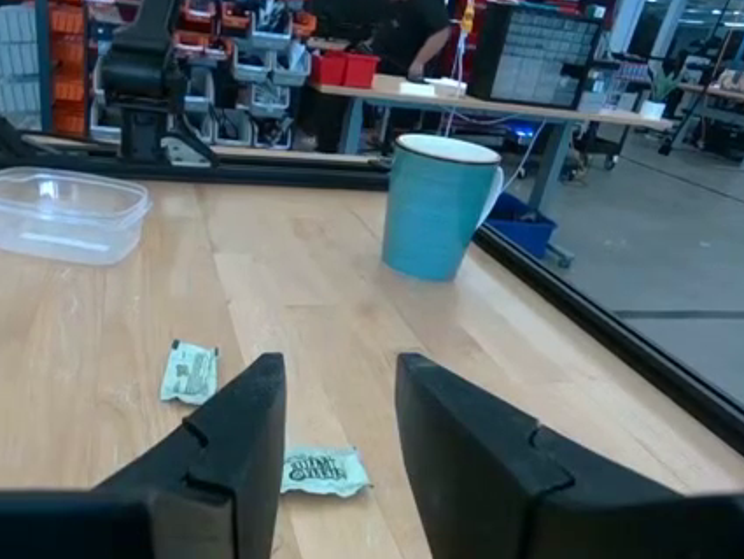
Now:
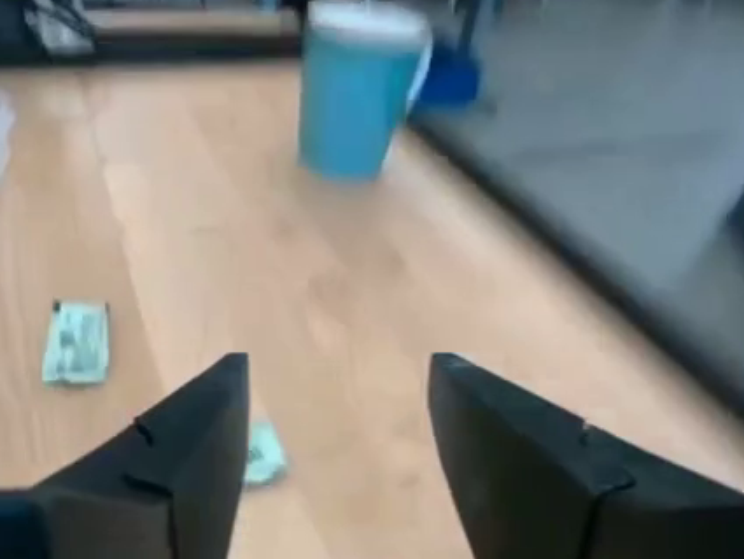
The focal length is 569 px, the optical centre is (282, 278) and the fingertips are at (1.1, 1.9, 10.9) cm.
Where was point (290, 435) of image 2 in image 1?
[372, 462]
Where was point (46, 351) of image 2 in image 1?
[164, 377]
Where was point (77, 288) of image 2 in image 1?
[191, 334]
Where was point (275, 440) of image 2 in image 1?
[359, 465]
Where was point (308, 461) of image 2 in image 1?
[387, 484]
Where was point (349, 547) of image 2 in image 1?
out of view
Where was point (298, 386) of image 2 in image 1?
[379, 427]
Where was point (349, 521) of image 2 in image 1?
[417, 537]
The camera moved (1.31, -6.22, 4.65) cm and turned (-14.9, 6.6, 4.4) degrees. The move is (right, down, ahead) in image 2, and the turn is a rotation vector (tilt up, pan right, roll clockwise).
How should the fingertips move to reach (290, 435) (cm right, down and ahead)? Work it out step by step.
Same point in image 1: (372, 462)
Lens distortion: small
With the camera's turn undone = (372, 462) rotated by (14.9, -6.6, -4.4) degrees = (310, 302)
Shift in y = 302 − 435 = -133 px
Pixels from centre = 302 − 278 = 24 px
Depth = (focal length × move down − pixels from centre × move ahead) / shift = (569 × (-6.22) − 24 × 4.65) / (-133) = (-3539.18 − 111.6) / (-133) = -3650.78 / (-133) = 27.4 cm
Right of the camera = (x − centre x) × depth / focal length = (290 − 282) × 27.4 / 569 = 0.4 cm
Down from the camera = (y − centre y) × depth / focal length = (435 − 278) × 27.4 / 569 = 7.6 cm
From the fingertips = (right, down, depth) − fingertips = (0.4, 7.6, 27.4) − (1.1, 1.9, 10.9) = (-0.7, 5.7, 16.5) cm
Between the fingers? no
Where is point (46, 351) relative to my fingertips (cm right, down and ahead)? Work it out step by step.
Same point in image 1: (164, 377)
Lens distortion: small
With the camera's turn undone = (164, 377) rotated by (14.9, -6.6, -4.4) degrees = (98, 240)
Shift in y = 240 − 351 = -111 px
Pixels from centre = 240 − 278 = -38 px
Depth = (focal length × move down − pixels from centre × move ahead) / shift = (569 × (-6.22) − (-38) × 4.65) / (-111) = (-3539.18 − (-176.7)) / (-111) = -3362.48 / (-111) = 30.3 cm
Right of the camera = (x − centre x) × depth / focal length = (46 − 282) × 30.3 / 569 = -12.6 cm
Down from the camera = (y − centre y) × depth / focal length = (351 − 278) × 30.3 / 569 = 3.9 cm
From the fingertips = (right, down, depth) − fingertips = (-12.6, 3.9, 30.3) − (1.1, 1.9, 10.9) = (-13.7, 2.0, 19.4) cm
Between the fingers? no
